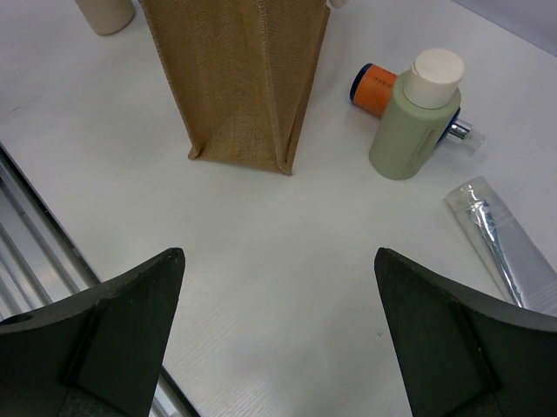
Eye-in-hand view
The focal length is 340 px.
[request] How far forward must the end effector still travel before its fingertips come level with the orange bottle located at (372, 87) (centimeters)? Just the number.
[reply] 32.7
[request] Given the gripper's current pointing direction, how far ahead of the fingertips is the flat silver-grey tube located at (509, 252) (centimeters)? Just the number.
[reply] 12.1
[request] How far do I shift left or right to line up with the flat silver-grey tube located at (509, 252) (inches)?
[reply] right by 9.8
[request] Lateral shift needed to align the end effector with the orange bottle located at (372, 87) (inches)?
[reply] right by 4.8
